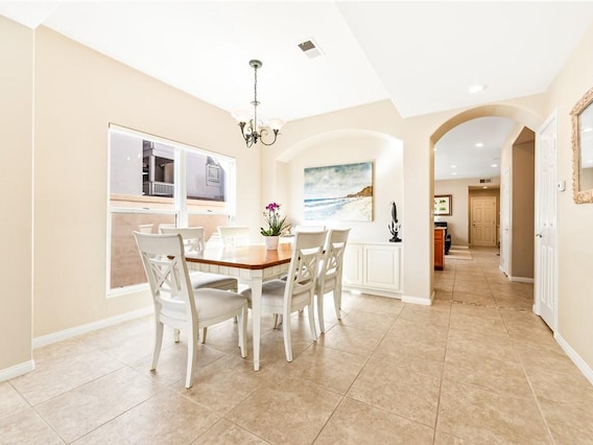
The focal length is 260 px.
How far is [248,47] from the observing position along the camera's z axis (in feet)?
8.48

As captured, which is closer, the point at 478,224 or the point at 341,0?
the point at 341,0

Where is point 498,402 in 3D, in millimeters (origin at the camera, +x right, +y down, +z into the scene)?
(1197, 1065, 1486)

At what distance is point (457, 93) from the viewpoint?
2.75 meters

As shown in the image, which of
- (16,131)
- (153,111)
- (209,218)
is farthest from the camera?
(209,218)

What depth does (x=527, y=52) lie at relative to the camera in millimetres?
2069

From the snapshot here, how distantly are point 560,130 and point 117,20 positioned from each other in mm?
4021

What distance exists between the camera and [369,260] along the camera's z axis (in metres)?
3.72

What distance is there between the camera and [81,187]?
2.65m

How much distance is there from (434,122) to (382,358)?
2.86 metres

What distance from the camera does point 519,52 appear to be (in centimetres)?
207

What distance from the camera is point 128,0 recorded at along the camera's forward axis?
83.5 inches

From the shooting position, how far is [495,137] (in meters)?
5.10

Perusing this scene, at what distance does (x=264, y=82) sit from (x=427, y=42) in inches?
75.5

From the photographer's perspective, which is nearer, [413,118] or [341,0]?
[341,0]

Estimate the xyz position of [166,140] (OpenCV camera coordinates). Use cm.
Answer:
(-162, -103, 336)

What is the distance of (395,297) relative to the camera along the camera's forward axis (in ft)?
11.7

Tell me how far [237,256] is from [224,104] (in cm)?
270

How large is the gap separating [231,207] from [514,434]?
4.00 m

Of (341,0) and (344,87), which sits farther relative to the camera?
(344,87)

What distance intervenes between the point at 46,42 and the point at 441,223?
10.5 m

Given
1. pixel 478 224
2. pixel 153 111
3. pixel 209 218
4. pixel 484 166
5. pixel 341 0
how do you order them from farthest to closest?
pixel 478 224 > pixel 484 166 > pixel 209 218 > pixel 153 111 > pixel 341 0

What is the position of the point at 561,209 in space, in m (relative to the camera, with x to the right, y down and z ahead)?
(2.36, -0.12, 2.21)
